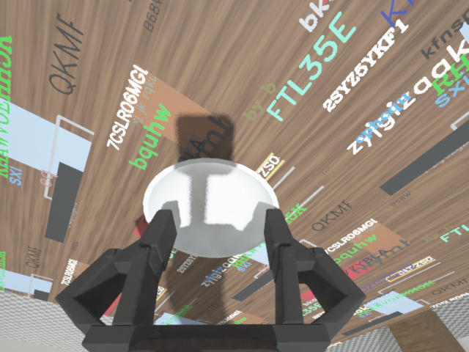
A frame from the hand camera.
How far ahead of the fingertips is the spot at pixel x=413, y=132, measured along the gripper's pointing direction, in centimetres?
3 centimetres
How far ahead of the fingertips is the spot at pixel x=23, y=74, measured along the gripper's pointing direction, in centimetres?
3 centimetres
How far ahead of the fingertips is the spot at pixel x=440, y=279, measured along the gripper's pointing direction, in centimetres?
3 centimetres
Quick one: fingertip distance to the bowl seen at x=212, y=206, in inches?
1 inch
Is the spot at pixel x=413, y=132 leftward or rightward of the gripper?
Right
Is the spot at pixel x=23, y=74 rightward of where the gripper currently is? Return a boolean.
False
